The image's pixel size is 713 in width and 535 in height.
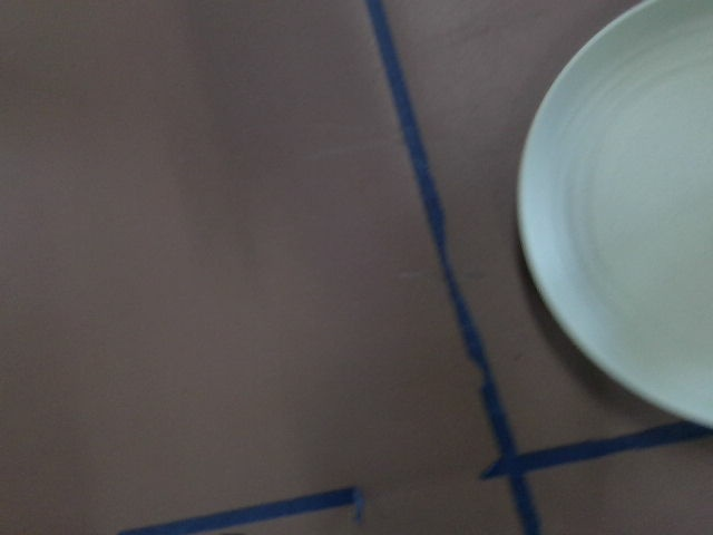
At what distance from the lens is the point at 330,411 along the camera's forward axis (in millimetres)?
312

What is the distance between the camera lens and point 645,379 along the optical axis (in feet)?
0.830

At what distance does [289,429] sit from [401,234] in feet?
0.453

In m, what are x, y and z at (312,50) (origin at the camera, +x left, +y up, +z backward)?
(0.029, 0.137, -0.328)

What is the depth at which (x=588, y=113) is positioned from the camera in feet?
0.905

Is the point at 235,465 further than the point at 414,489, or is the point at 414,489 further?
the point at 235,465

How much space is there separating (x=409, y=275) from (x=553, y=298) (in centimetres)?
8.2

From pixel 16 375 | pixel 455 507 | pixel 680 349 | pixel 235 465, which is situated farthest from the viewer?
pixel 16 375

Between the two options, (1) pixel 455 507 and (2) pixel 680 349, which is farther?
(1) pixel 455 507

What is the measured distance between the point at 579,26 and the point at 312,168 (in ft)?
0.575

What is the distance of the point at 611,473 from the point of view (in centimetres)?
27.6

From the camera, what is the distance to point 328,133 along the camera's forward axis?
322mm

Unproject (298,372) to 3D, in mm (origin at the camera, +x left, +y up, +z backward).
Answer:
(37, -66, -318)

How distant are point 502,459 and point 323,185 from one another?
192mm

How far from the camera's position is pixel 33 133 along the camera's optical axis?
371 millimetres

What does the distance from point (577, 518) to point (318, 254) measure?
0.208 m

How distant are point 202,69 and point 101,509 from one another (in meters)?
0.301

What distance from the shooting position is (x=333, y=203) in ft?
1.046

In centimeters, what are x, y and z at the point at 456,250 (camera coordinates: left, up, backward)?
(-5.7, 0.9, -30.1)

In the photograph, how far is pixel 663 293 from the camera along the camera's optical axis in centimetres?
27.0

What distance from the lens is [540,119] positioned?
0.265 m

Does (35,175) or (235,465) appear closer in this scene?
(235,465)

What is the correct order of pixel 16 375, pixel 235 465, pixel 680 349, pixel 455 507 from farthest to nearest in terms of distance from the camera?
pixel 16 375 → pixel 235 465 → pixel 455 507 → pixel 680 349
